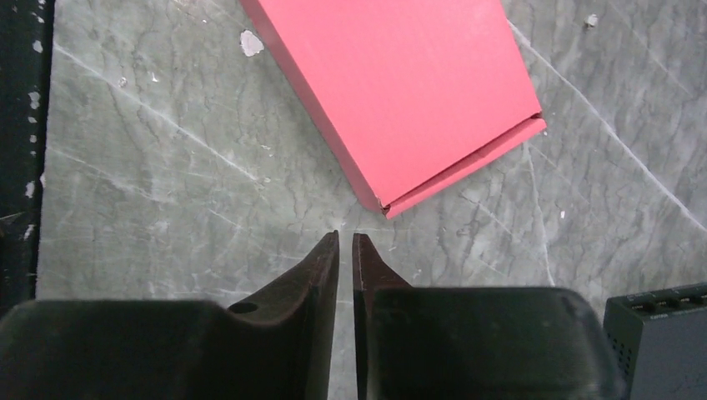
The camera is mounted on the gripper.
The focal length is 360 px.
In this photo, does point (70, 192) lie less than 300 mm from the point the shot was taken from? yes
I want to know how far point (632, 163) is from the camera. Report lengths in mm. 199 mm
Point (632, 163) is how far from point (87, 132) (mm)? 270 mm
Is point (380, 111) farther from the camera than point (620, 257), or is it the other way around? point (620, 257)
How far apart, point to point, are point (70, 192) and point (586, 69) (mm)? 249 mm
